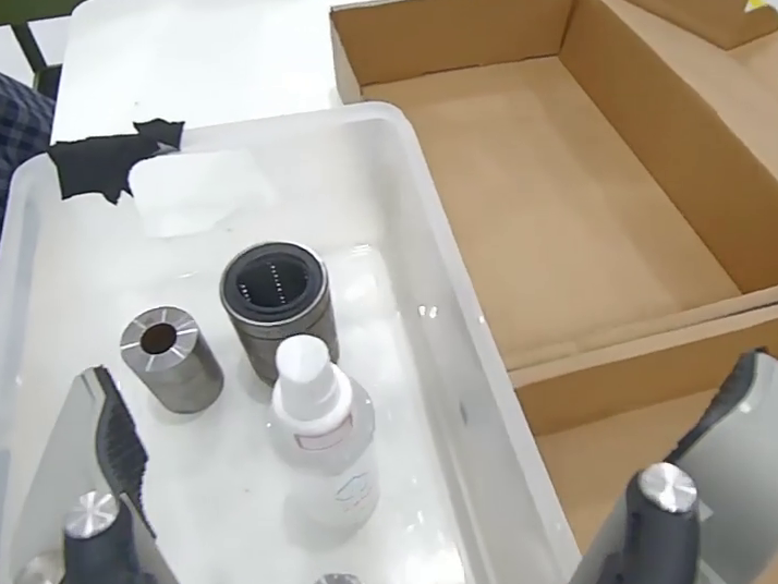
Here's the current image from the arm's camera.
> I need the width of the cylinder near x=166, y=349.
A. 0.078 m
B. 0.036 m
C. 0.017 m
B. 0.036 m
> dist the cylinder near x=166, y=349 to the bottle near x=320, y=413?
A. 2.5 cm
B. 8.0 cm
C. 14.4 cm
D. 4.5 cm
C. 14.4 cm
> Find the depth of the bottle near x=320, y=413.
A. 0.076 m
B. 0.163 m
B. 0.163 m
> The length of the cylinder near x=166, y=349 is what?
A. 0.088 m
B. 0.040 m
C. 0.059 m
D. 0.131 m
C. 0.059 m
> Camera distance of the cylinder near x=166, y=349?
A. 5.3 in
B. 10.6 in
B. 10.6 in
